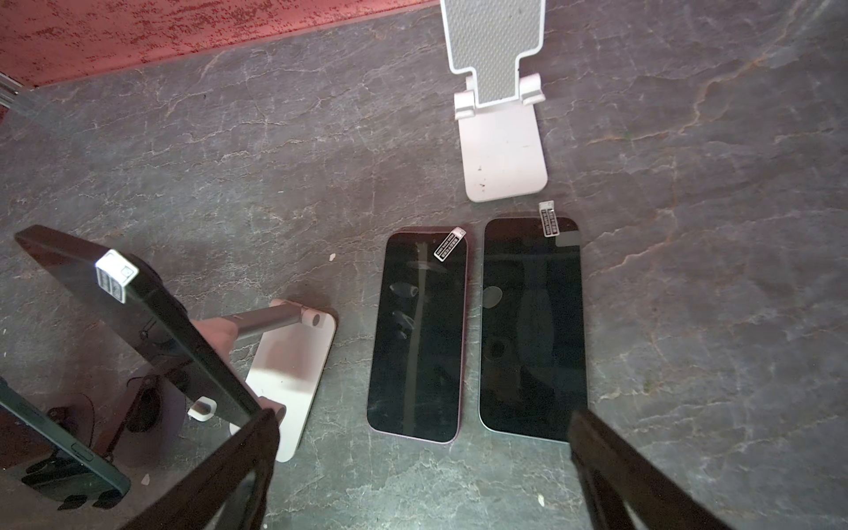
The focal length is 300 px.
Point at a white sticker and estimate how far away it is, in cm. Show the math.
Location: (457, 232)
Opposite edges: (437, 258), (461, 228)
Span in pixels = sqrt((461 - 437)^2 + (258 - 228)^2) = 38 px
Real span ≈ 3.0 cm
Depth = focal length * real span / span in pixels = 300 * 3.0 / 38 = 23.7 cm
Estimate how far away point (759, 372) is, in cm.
18.4
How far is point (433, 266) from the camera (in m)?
0.24
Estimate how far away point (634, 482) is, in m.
0.07
